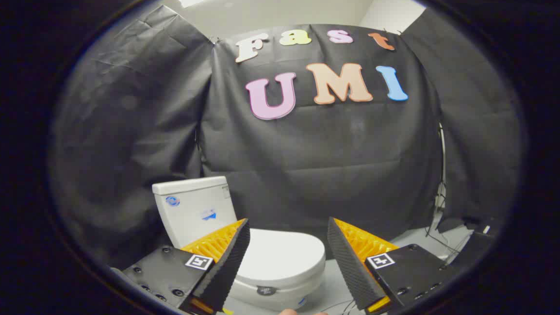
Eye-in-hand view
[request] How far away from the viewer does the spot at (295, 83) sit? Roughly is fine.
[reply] Roughly 81 centimeters from the viewpoint.
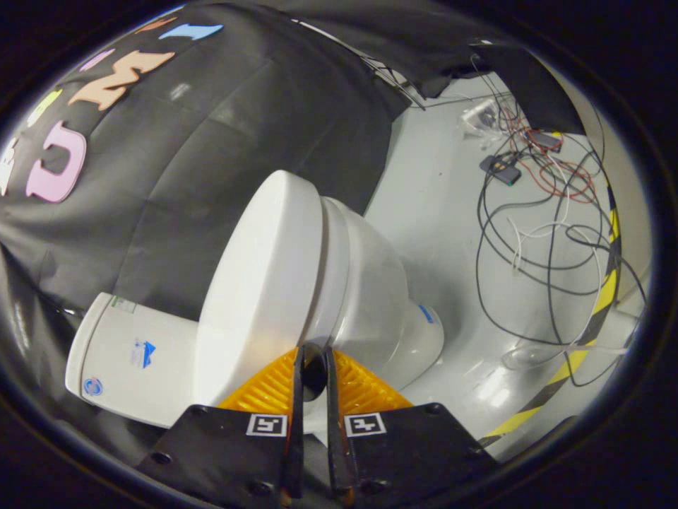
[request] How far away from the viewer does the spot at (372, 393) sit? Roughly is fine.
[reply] Roughly 9 centimeters from the viewpoint.
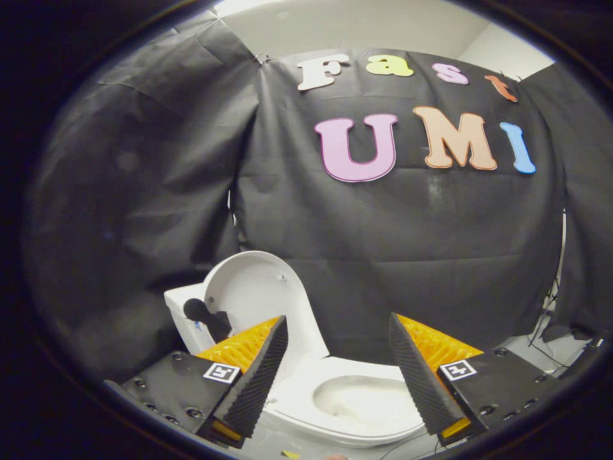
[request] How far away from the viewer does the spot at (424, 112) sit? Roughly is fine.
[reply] Roughly 59 centimeters from the viewpoint.
